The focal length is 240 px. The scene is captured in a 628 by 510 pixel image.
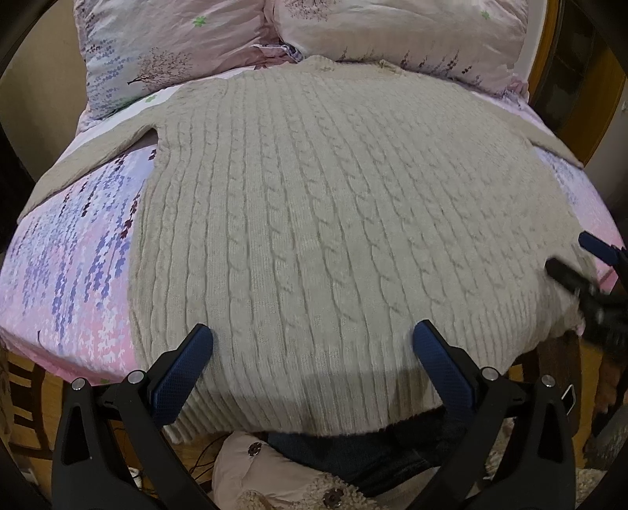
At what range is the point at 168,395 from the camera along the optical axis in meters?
0.06

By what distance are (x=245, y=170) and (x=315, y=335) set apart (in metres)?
0.13

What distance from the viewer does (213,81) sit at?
0.884 ft

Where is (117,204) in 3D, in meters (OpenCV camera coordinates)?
(-0.174, -0.045, 0.161)

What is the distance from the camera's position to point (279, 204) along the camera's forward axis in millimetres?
150

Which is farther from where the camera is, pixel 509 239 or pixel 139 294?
pixel 509 239

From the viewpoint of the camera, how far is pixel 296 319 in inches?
4.46

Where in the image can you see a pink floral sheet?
[79,275]

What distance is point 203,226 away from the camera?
0.14m

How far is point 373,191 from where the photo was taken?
0.516 ft

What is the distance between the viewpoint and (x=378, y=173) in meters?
0.17

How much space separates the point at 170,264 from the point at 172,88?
0.39m

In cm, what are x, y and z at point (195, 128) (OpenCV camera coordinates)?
(-12.3, -13.3, 20.7)

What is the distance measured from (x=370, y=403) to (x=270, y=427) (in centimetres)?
4.9

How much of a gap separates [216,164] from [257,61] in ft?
1.07

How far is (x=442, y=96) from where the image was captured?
266mm

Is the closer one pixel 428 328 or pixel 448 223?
pixel 428 328

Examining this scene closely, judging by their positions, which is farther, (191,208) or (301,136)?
(301,136)
